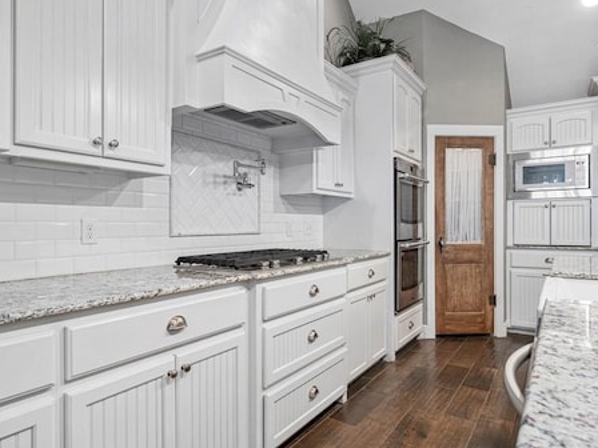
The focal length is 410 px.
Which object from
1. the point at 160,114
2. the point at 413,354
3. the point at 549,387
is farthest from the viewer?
the point at 413,354

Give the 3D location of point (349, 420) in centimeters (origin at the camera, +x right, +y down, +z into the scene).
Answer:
(28, 113, 234)

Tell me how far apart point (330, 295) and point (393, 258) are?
3.84ft

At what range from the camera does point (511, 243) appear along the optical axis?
167 inches

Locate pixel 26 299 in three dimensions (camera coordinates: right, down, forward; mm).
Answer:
(-817, 226, 1199)

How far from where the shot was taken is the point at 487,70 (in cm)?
421

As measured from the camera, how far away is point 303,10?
2445mm

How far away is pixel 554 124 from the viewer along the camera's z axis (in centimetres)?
407

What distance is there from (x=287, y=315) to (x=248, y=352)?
0.28 metres

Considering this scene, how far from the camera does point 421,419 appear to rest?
2.37 metres

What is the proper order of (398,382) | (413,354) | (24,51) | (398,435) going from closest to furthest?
(24,51) → (398,435) → (398,382) → (413,354)

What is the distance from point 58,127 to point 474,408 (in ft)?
8.74

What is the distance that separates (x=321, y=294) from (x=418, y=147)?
230cm

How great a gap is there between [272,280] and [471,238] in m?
2.88

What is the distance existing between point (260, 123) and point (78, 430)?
1841mm

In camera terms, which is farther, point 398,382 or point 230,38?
point 398,382

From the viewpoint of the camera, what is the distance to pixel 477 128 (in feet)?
13.5

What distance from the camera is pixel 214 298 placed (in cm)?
162

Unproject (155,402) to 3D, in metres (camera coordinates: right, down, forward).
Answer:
(-0.49, 0.61, 1.38)

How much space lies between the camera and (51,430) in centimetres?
110

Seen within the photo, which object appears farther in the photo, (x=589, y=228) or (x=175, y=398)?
(x=589, y=228)

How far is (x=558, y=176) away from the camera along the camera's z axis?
4.04 m

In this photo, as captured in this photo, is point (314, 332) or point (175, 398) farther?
point (314, 332)
